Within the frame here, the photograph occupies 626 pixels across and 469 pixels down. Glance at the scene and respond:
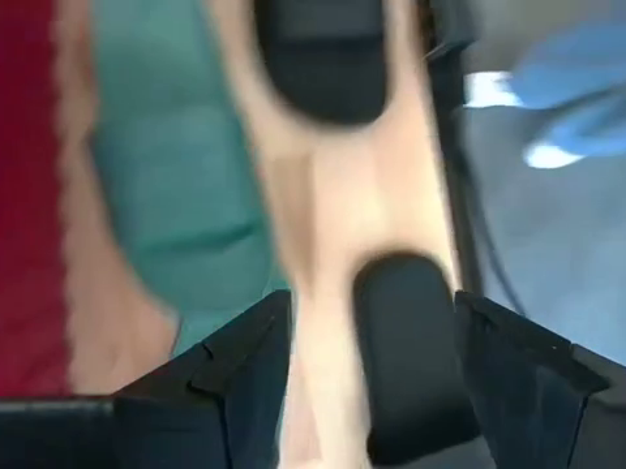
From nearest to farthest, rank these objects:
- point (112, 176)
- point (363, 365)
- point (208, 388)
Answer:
1. point (208, 388)
2. point (112, 176)
3. point (363, 365)

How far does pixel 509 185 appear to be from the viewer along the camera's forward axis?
1.04 meters

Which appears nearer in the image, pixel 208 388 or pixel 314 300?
pixel 208 388

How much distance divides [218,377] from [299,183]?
0.908ft

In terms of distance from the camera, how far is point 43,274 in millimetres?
309

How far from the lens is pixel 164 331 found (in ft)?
1.09

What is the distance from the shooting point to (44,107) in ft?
1.03

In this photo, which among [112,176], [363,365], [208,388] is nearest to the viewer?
[208,388]

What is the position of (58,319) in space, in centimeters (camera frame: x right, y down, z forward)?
(-18.5, 6.2, 31.8)

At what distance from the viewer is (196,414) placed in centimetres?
4.9

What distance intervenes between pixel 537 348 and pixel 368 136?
0.28 meters

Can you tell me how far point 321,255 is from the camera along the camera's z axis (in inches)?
13.26

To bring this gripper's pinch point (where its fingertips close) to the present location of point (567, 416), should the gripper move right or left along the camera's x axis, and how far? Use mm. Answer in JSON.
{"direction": "right", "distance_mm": 20}

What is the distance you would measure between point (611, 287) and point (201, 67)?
1.18 m

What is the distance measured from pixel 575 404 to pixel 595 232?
1.22m

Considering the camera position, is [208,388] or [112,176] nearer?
[208,388]

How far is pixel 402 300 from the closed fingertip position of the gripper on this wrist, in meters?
0.22

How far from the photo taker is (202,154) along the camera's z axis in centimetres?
25.9

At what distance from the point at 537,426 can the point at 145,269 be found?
24.5 cm

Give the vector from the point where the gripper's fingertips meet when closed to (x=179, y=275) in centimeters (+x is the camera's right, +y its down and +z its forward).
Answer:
(-10.1, 0.6, 16.4)

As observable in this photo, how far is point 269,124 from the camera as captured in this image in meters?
0.33

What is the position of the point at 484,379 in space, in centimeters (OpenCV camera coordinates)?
(3.6, 3.0, 8.5)

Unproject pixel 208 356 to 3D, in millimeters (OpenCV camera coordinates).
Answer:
(-17, 20, 70)

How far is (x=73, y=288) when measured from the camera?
0.33 m

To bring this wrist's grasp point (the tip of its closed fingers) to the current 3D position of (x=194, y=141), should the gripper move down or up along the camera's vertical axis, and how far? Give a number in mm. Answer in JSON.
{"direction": "up", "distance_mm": 76}

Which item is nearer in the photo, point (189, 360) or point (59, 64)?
point (189, 360)

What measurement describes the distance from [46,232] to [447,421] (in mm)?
330
